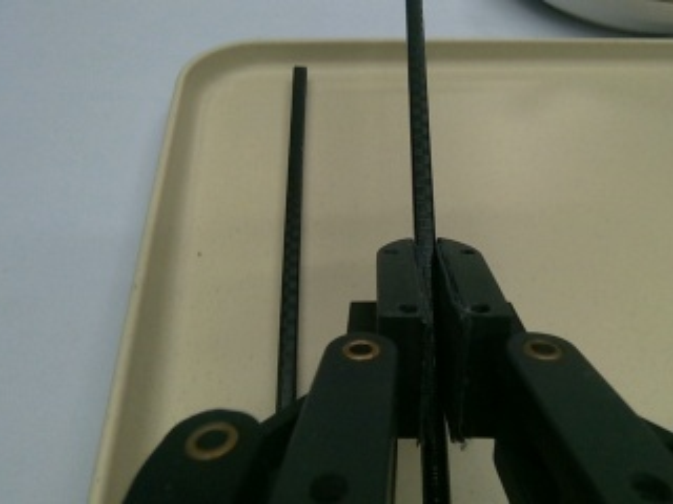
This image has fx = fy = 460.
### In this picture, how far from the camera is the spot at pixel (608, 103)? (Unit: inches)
8.2

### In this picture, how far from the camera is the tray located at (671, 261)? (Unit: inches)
5.9

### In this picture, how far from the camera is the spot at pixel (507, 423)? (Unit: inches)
2.7

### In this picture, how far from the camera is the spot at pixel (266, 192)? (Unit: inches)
6.5

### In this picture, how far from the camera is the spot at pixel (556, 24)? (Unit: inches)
10.6

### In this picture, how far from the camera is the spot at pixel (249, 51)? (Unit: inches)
8.3

